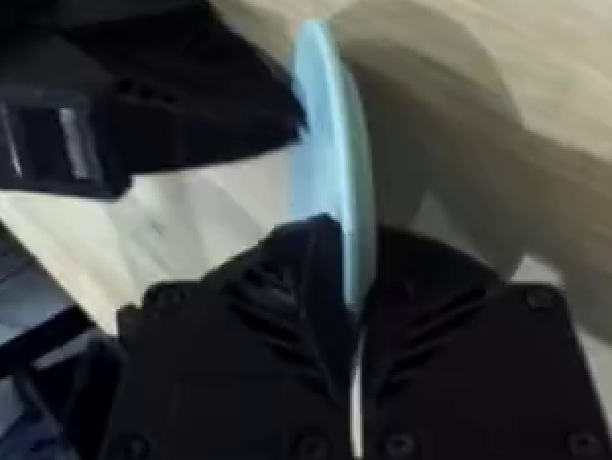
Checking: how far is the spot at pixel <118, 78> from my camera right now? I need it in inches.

9.2 in from the camera.

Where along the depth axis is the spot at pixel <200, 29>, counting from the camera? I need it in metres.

I'd estimate 0.272 m.

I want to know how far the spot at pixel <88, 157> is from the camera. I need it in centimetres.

Around 22.3 cm.

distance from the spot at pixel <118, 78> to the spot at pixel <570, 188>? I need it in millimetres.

It's about 140 mm.

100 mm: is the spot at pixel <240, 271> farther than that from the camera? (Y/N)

Y

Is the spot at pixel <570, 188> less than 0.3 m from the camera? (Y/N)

Y

